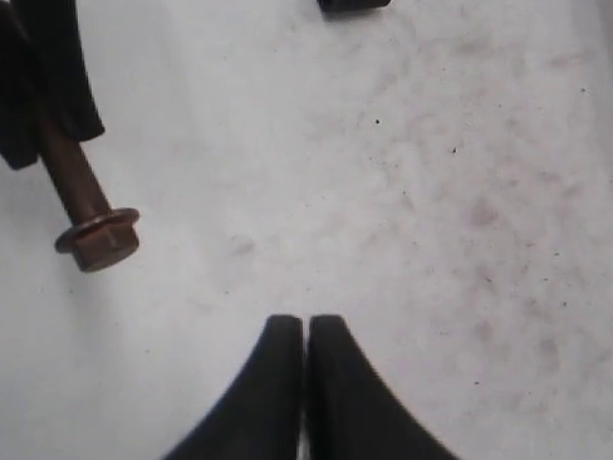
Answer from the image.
Compare pixel (92,205) with pixel (287,346): which one is closer to the camera?
a) pixel (287,346)
b) pixel (92,205)

a

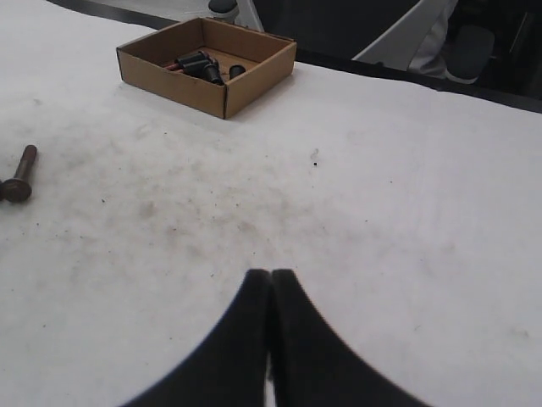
Compare pixel (320,388) with pixel (493,114): which one is closer to the camera?
a) pixel (320,388)
b) pixel (493,114)

a

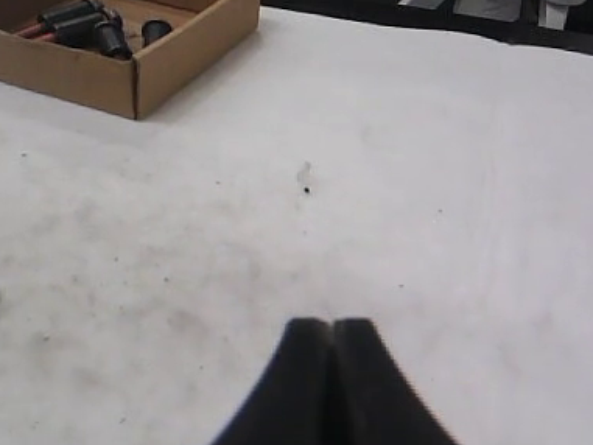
Compare pixel (235,238) with pixel (108,134): which one is closer to the camera?
a) pixel (108,134)
b) pixel (235,238)

b

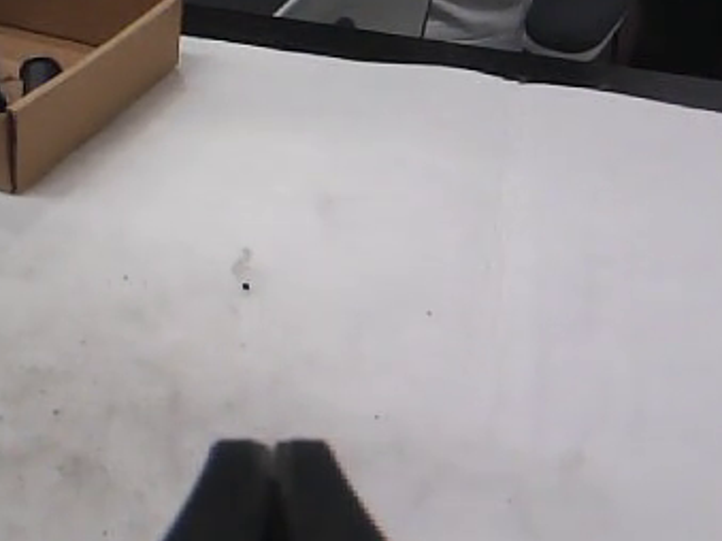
Compare pixel (384,476) with pixel (550,288): which one is closer to the camera?
a) pixel (384,476)
b) pixel (550,288)

a

